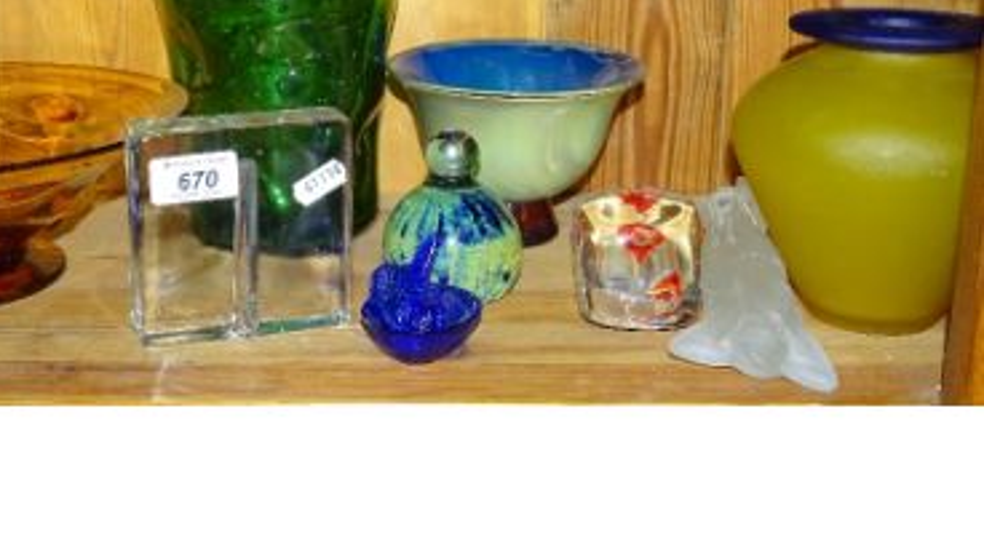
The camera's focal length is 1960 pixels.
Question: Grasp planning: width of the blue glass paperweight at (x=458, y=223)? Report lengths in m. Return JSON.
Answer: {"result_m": 0.059}

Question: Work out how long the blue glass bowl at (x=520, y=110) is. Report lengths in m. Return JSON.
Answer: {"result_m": 0.110}

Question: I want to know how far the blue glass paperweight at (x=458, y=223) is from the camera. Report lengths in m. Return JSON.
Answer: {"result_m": 0.900}

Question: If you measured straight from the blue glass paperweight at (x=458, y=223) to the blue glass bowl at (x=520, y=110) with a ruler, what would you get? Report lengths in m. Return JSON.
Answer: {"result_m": 0.064}

